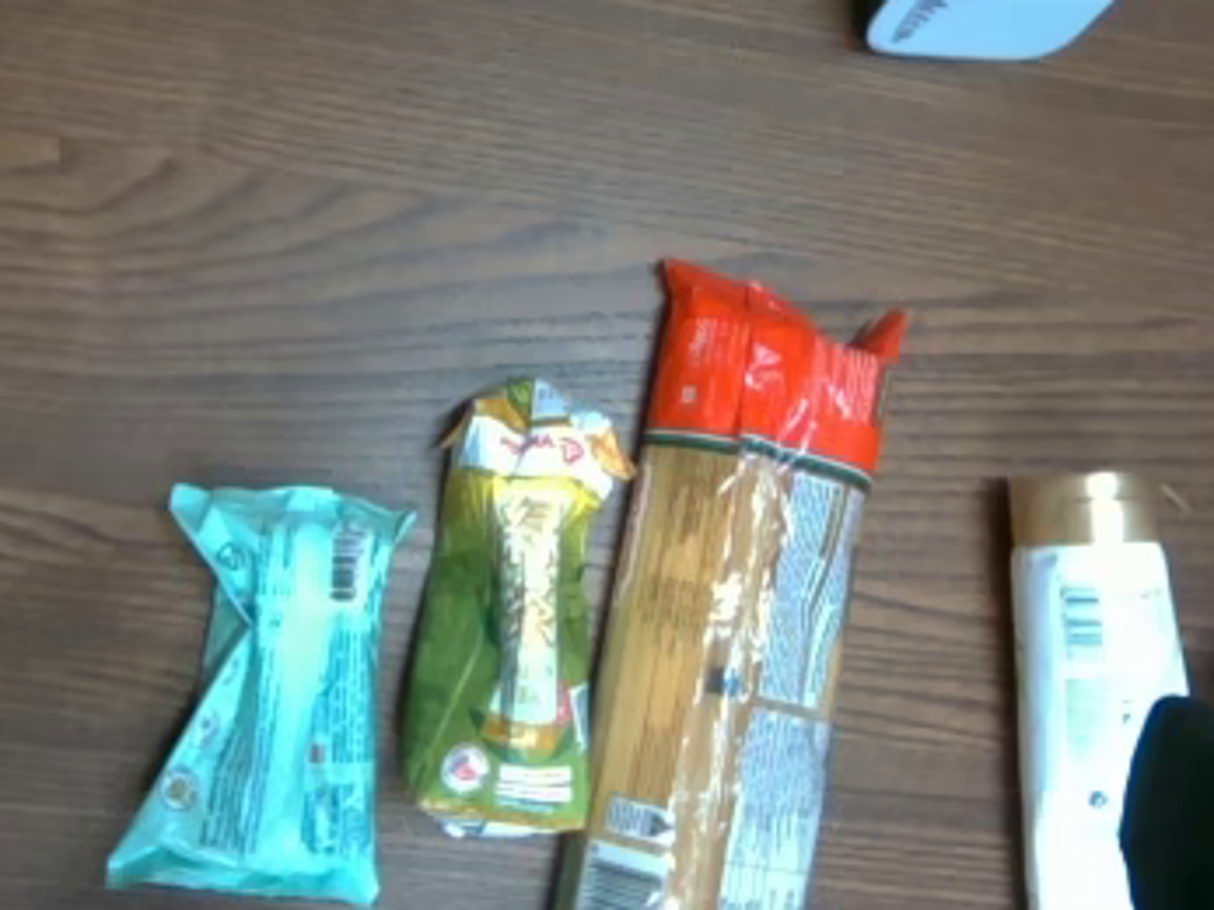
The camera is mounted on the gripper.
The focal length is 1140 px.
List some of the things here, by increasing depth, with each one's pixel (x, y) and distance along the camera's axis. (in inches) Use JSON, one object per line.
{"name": "light blue packet", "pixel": [267, 789], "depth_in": 13.4}
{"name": "green snack wrapper", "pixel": [495, 712], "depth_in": 13.5}

